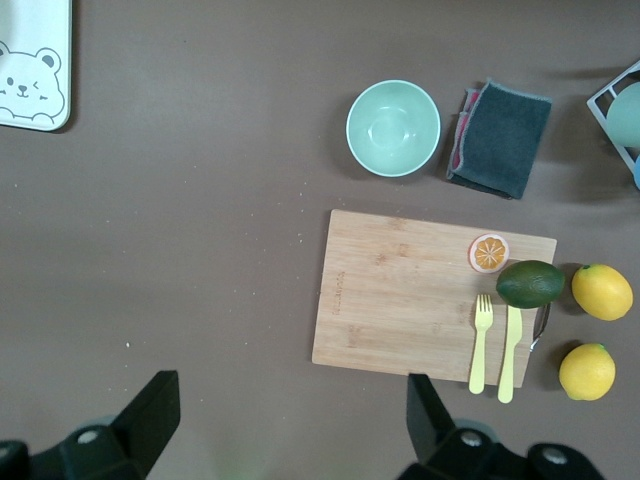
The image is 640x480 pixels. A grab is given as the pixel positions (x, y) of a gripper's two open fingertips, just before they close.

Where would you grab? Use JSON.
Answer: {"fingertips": [[500, 302], [554, 262]]}

